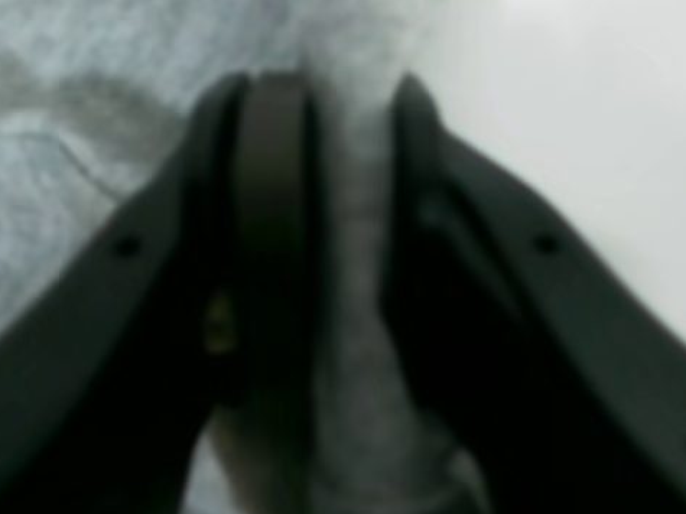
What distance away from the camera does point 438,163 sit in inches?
3.67

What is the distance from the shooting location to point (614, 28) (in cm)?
11.0

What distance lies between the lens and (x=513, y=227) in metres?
0.084

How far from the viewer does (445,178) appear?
0.092 metres

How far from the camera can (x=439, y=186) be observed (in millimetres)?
91

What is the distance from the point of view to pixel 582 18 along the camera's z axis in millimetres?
111

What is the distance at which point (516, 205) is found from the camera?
88 millimetres

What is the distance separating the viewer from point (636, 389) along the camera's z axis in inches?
2.56

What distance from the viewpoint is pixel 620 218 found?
4.25 inches
